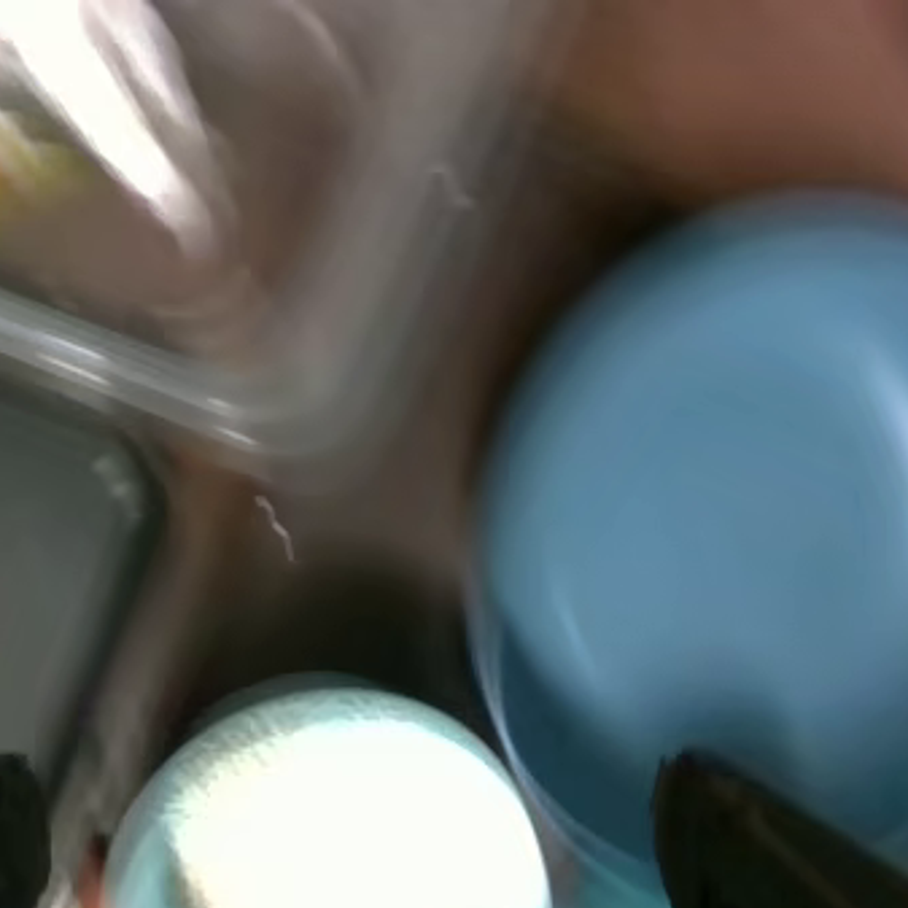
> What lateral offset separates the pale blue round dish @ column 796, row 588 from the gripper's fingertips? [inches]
Right by 6.2 inches
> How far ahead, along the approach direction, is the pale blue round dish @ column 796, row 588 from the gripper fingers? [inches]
Roughly 7.3 inches
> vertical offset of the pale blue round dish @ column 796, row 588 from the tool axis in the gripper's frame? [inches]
Down by 3.6 inches
